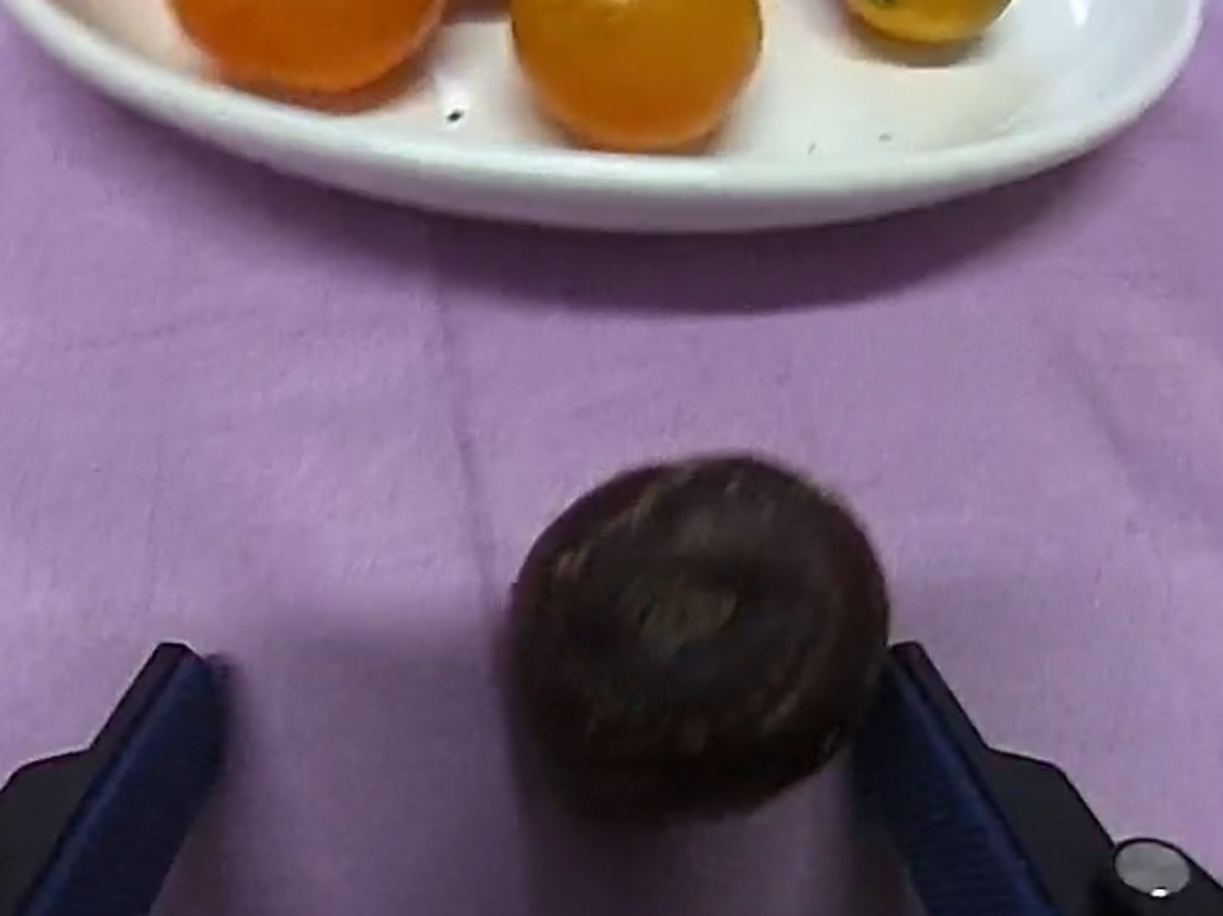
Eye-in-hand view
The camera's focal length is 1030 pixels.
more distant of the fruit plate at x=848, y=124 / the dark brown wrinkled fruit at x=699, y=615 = fruit plate
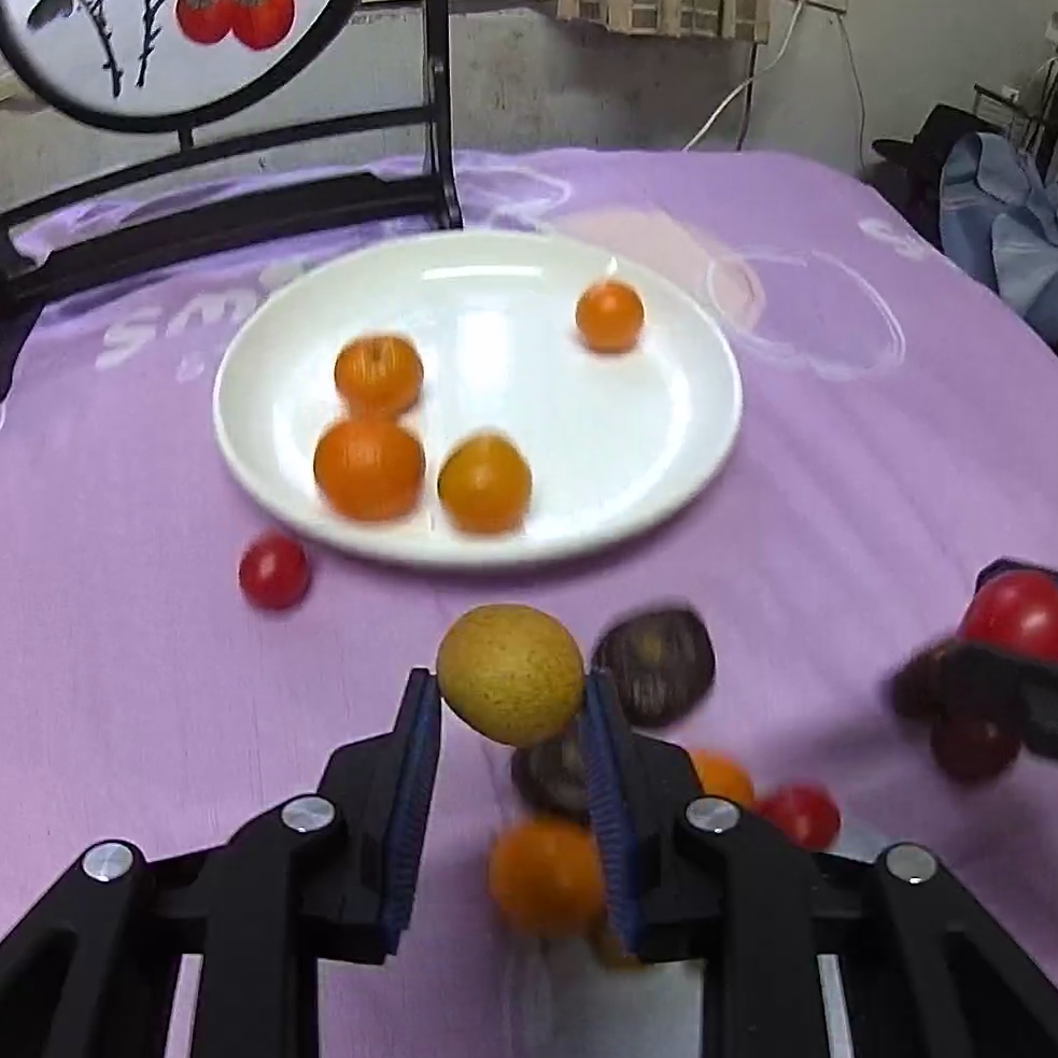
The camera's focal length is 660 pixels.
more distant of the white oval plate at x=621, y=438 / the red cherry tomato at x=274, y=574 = white oval plate
